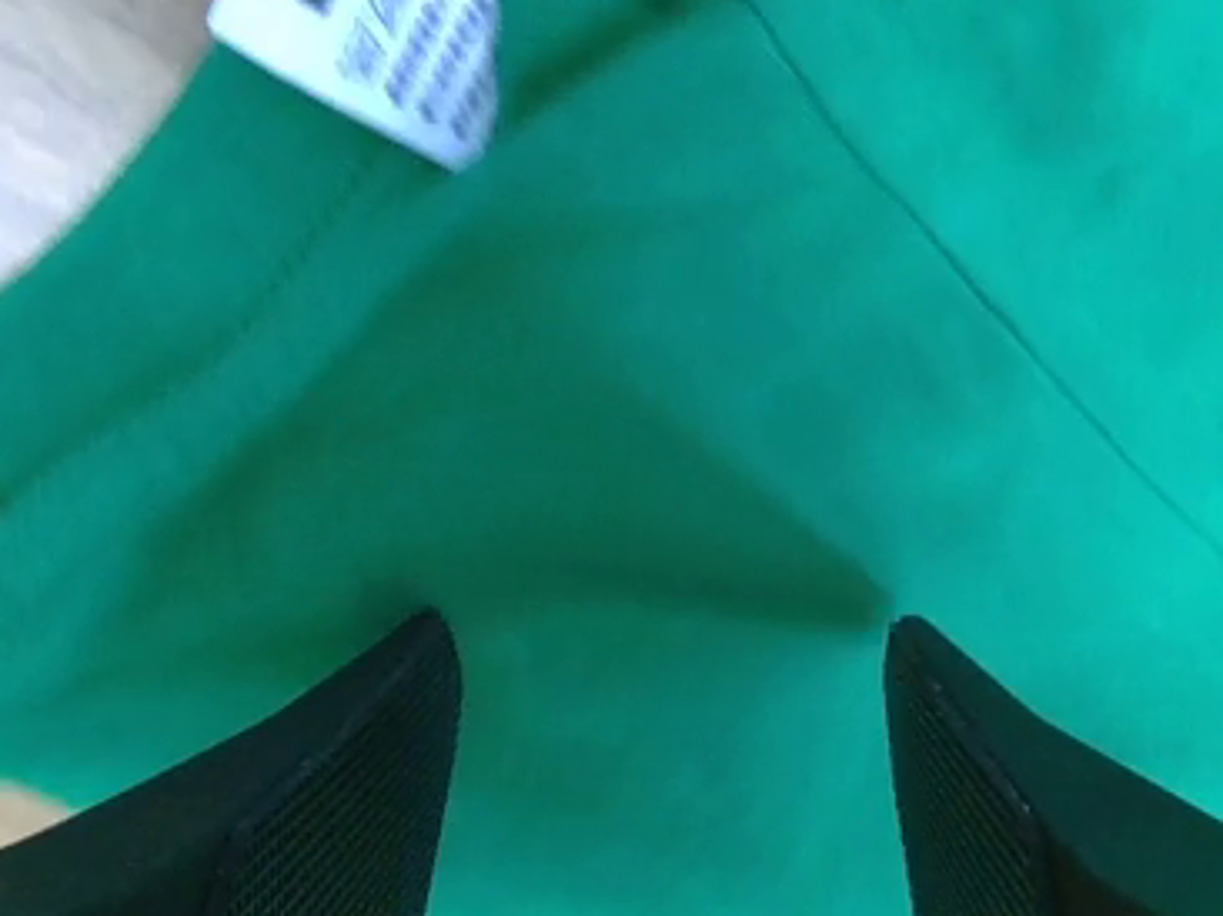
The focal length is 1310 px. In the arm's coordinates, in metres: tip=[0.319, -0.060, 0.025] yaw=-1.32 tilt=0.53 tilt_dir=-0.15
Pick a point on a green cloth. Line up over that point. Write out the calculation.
Green cloth: pixel (1127, 178)
Going straight down, the gripper lands at: (650, 590)
Gap right in the image: about 0.055 m
Gap up in the image: about 0.048 m
Image right, in the arm's axes = (cos(yaw), sin(yaw)) = (cos(-1.32), sin(-1.32)) = (0.248, -0.969)
Image up, in the arm's axes = (-sin(yaw), cos(yaw)) = (0.969, 0.248)
Move = gap right * image right + gap up * image up = 0.055 * (0.248, -0.969) + 0.048 * (0.969, 0.248) = (0.060, -0.041) m
New position = tip + move = (0.319, -0.060) + (0.060, -0.041) = (0.379, -0.101) m
Distance to move = sqrt(0.060^2 + (-0.041)^2) = 0.073 m
Lined up to begin with (within 0.02 m)? 0.073 >= 0.02, so no
